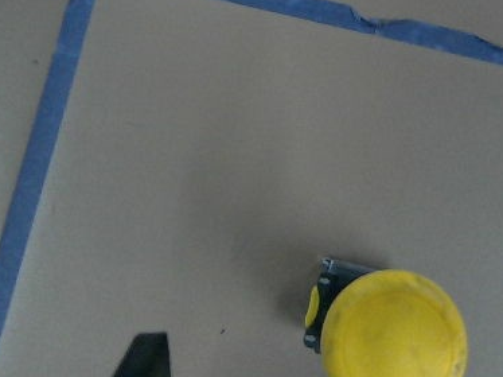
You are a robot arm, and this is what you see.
### lateral/vertical alignment correction for the yellow button at (394,344)
Answer in meters.
Right 0.011 m / down 0.002 m.

### Estimate the camera's range to the yellow button at (394,344).
(1) 0.042 m
(2) 0.083 m
(3) 0.021 m
(4) 0.164 m
4

